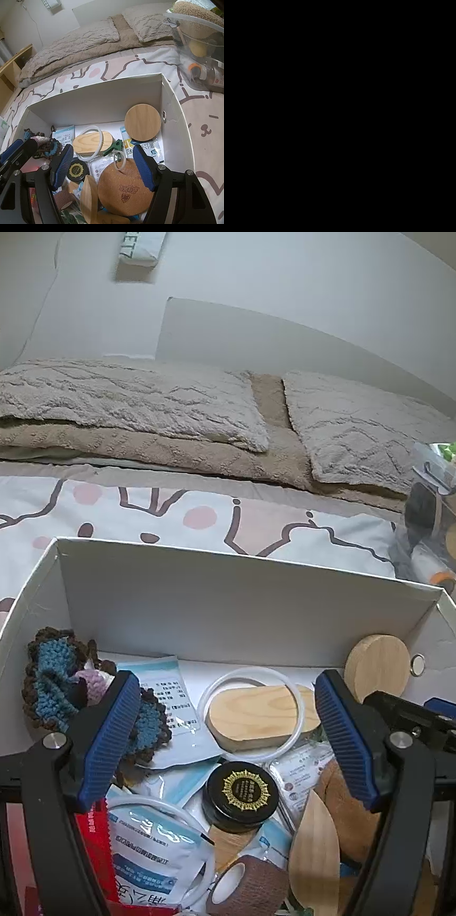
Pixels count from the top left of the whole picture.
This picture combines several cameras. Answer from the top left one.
[request] depth of the white cardboard box at [102, 103]
Reply in plain English.
[reply] Maybe 0.198 m.
[request] Not the pixel distance, the real one: how far is the point at [20, 162] from the round wooden lid at [142, 122]? Reply in plain English.
[reply] I'd say 0.189 m.
[request] In this image, which is closer: the round cork coaster at [125, 189] or the round wooden lid at [142, 122]? Reply in plain English.
[reply] the round cork coaster
